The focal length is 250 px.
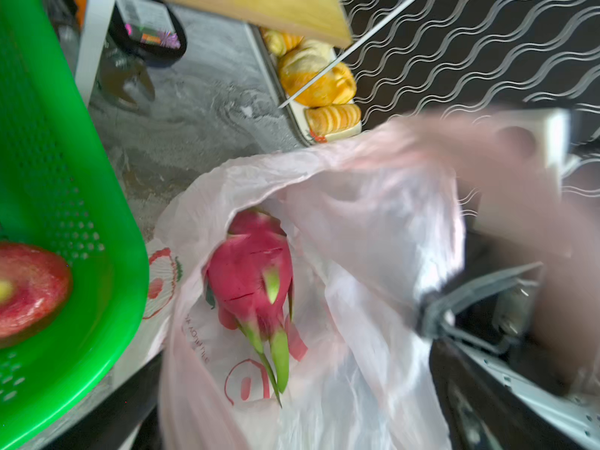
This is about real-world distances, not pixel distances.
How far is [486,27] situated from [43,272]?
667mm

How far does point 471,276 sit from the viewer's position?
126 millimetres

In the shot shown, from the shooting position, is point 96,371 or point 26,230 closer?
point 96,371

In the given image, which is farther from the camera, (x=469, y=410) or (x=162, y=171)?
(x=162, y=171)

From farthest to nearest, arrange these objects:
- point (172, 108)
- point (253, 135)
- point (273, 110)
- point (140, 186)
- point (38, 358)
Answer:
point (273, 110)
point (253, 135)
point (172, 108)
point (140, 186)
point (38, 358)

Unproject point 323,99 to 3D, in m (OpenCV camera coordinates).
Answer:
(0.046, -0.229, 0.479)

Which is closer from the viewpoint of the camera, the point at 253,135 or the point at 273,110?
the point at 253,135

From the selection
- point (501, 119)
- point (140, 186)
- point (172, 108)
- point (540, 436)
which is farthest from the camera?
point (172, 108)

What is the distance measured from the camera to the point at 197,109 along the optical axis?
0.325 m

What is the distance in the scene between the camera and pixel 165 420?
0.285 ft

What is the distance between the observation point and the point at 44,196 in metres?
0.184

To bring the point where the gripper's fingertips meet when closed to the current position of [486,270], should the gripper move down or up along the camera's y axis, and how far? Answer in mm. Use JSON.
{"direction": "up", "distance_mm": 24}

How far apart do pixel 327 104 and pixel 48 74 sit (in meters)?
0.434

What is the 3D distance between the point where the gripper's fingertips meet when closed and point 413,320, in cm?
5.8

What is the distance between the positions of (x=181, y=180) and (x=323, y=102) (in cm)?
32.2

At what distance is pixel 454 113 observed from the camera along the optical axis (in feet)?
1.617

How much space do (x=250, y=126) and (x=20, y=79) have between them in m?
0.252

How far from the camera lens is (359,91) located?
1.985ft

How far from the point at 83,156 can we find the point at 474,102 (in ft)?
1.960

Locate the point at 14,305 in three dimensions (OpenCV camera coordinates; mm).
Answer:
(-165, 43, 157)

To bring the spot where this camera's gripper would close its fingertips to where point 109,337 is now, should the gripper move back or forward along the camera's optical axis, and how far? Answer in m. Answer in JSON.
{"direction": "forward", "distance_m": 0.055}

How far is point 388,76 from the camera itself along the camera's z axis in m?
0.552

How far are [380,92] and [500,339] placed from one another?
0.565 metres

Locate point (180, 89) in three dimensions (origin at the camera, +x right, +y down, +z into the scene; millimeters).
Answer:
(-148, -159, 314)

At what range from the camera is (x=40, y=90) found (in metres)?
0.152

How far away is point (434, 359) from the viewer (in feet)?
0.311

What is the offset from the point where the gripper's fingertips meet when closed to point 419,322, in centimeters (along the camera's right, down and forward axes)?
(5.3, -0.2, 2.4)
